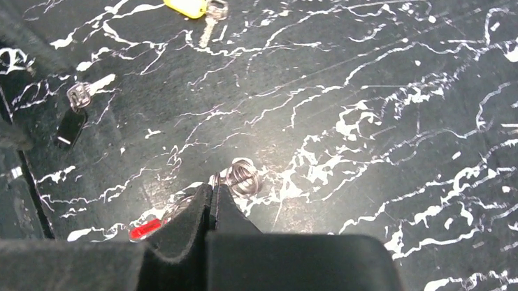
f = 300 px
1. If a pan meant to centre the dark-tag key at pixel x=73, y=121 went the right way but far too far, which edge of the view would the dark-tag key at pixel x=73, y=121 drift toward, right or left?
right
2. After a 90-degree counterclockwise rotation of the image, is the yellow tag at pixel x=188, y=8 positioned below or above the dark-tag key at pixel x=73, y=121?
above
